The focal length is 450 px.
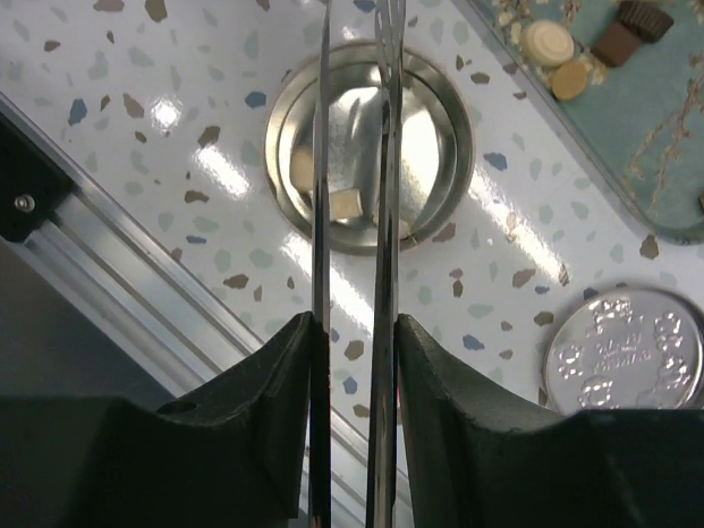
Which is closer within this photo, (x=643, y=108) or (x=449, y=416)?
(x=449, y=416)

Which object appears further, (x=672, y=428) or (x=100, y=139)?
(x=100, y=139)

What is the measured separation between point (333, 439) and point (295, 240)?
0.173 meters

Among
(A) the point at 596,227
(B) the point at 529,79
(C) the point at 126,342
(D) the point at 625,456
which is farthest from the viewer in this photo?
(C) the point at 126,342

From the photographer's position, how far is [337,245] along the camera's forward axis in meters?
0.342

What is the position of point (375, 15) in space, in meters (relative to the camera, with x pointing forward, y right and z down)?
(0.301, 0.016, -0.168)

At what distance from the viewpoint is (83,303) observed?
14.42 inches

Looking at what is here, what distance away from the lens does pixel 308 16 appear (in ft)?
1.061

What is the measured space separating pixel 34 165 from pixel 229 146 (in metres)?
0.147

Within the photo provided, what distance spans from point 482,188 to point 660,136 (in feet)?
0.439

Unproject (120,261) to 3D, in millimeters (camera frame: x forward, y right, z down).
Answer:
(360, -186, -2)

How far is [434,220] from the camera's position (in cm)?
33.5

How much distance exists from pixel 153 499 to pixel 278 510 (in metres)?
0.051

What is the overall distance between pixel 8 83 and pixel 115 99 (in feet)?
0.267

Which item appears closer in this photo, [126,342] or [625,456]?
[625,456]

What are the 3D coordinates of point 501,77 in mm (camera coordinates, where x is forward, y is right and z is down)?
(326, 110, -137)

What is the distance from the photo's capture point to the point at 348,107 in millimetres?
330

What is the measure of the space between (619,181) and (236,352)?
330 millimetres

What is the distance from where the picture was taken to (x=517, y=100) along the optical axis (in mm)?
328

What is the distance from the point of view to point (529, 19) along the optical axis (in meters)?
0.313

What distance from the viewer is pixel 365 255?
34.6 cm

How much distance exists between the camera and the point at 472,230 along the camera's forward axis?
34.7cm

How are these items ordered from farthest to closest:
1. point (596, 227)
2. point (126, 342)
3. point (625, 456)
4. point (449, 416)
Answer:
point (126, 342)
point (596, 227)
point (449, 416)
point (625, 456)
